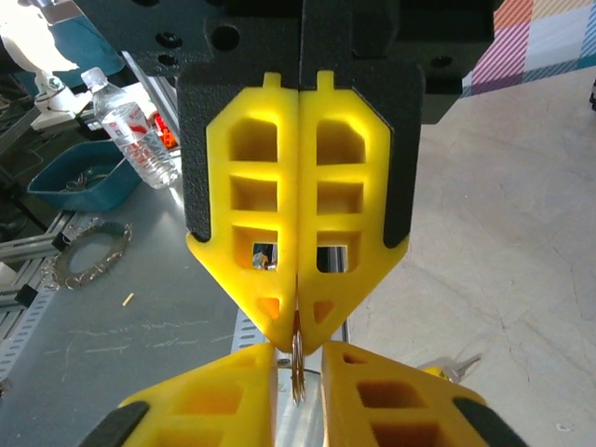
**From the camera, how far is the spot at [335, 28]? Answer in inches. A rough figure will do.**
Around 3 inches

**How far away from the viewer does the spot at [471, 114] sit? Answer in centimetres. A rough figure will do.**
Around 59 centimetres

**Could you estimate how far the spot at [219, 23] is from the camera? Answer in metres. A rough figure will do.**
Around 0.08 metres

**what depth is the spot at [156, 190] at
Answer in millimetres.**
Around 713 millimetres

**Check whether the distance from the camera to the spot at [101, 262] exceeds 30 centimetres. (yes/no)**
Yes

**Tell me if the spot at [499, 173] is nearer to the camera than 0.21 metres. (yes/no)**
No

